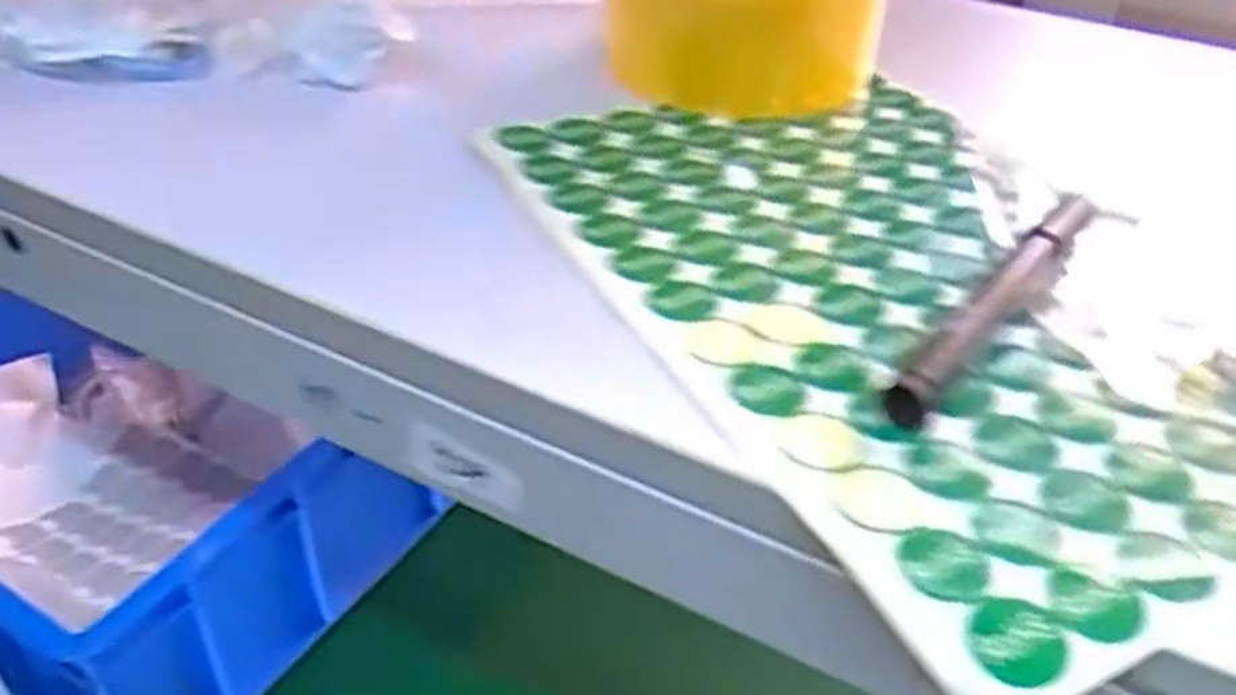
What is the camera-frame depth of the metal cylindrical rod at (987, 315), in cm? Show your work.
Edge pixels: (1089, 200), (888, 417)
Actual size across the line of sight ≈ 8.7 cm
Size in the image = √((1089 - 888)² + (417 - 200)²) = 296 px
Focal length ≈ 1050 px
Distance from the camera = focal length · actual size / size in the image = 1050 · 8.7 / 296 = 30.9 cm
